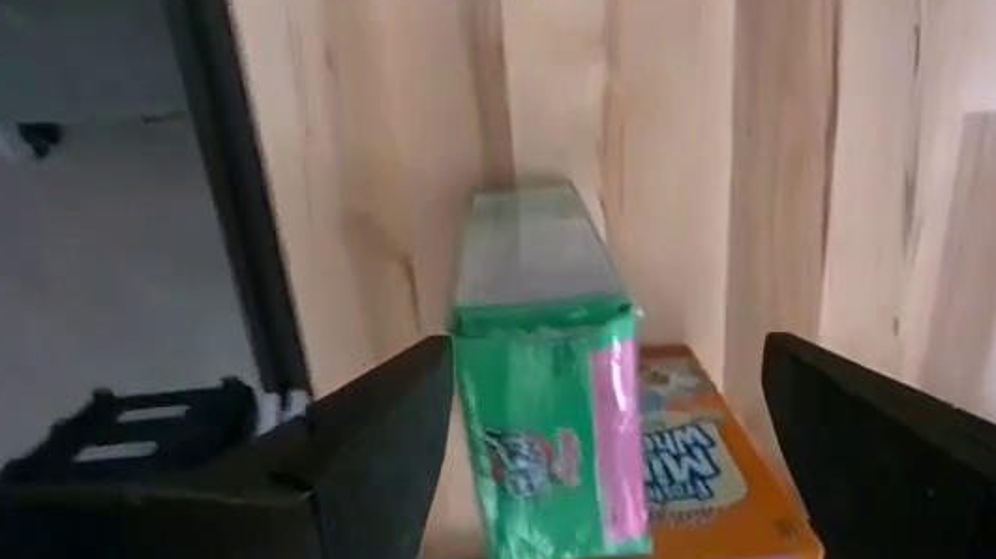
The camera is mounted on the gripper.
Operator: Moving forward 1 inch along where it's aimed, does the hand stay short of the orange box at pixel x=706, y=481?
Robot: Yes.
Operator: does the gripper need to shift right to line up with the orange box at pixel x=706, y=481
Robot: Yes.
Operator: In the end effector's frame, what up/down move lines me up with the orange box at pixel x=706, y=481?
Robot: Down by 7.8 cm.
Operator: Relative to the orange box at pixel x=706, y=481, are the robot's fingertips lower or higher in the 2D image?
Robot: Higher.
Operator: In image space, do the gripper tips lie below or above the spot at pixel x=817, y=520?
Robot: Above.
